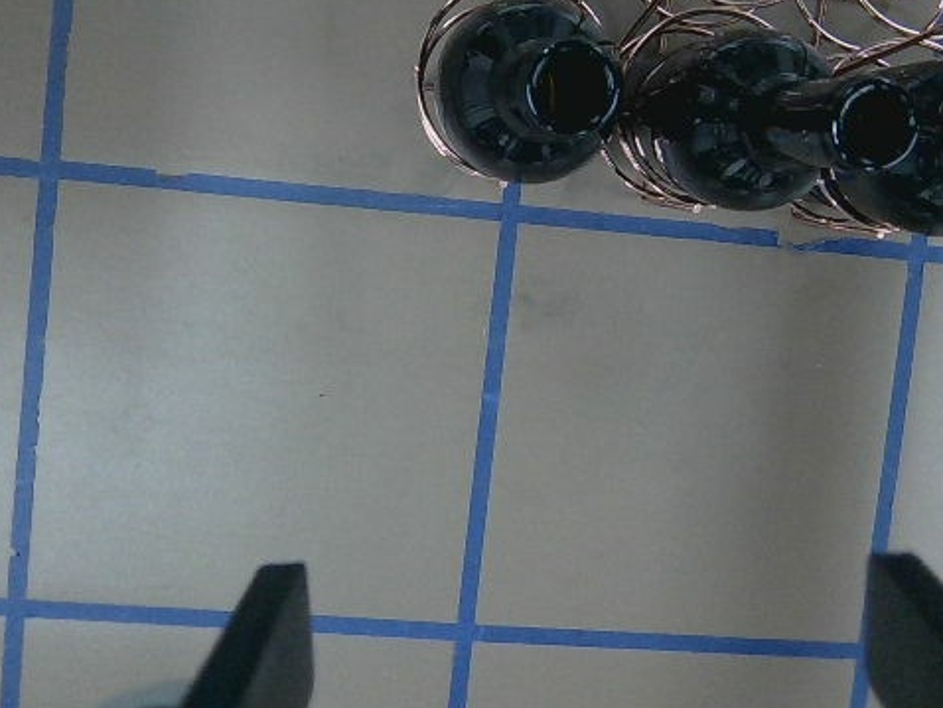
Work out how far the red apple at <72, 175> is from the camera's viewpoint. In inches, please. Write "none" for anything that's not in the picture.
none
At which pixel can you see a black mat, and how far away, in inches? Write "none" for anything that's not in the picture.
none
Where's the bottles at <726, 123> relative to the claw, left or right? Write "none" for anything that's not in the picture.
Right.
